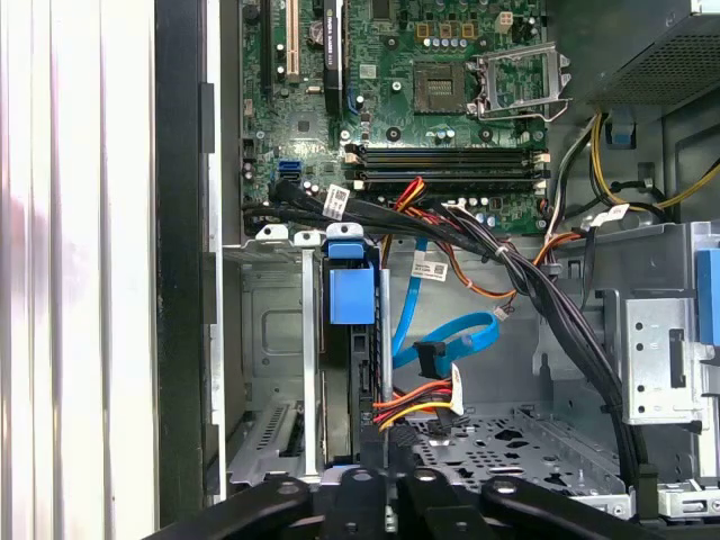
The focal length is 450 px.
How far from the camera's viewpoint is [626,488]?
0.743 ft

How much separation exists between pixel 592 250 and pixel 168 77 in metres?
0.265

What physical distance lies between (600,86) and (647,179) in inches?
4.58

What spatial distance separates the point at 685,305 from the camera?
21.7cm

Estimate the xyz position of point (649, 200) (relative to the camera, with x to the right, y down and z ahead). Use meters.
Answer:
(0.249, -0.063, 0.376)

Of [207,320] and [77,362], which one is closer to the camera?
[207,320]

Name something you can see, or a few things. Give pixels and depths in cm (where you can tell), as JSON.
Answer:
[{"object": "flat blue cable", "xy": [458, 342]}, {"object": "disk", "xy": [350, 295], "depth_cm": 21.4}, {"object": "motherboard", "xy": [439, 113], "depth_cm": 36.2}]

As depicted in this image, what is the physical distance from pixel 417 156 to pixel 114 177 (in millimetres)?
250

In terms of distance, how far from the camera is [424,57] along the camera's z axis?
0.364 m

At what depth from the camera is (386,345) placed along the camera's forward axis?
0.737 feet

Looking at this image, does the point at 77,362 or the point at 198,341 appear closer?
the point at 198,341

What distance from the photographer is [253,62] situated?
0.356 meters

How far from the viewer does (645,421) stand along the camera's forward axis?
215 millimetres

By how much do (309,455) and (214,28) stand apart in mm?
205

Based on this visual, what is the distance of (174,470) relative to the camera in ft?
0.629

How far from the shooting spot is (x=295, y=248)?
22.6cm

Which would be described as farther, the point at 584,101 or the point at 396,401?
the point at 584,101

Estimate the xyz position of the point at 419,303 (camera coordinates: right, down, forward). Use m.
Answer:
(0.051, 0.024, 0.373)
